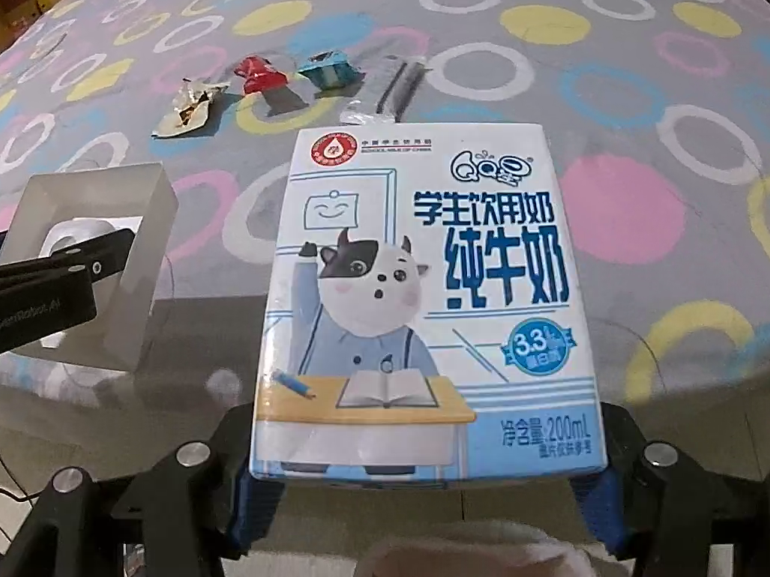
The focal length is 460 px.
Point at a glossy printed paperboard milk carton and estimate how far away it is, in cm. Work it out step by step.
Position in the image: (424, 296)
Opposite edges: (268, 304), (581, 300)
Span in the image = √((581 − 268)² + (304 − 300)²) = 313 px
Real span ≈ 6.0 cm
Depth = focal length × real span / span in the image = 460 × 6.0 / 313 = 8.8 cm
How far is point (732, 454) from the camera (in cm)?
57.4
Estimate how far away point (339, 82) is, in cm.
40.3
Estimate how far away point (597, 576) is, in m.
0.33
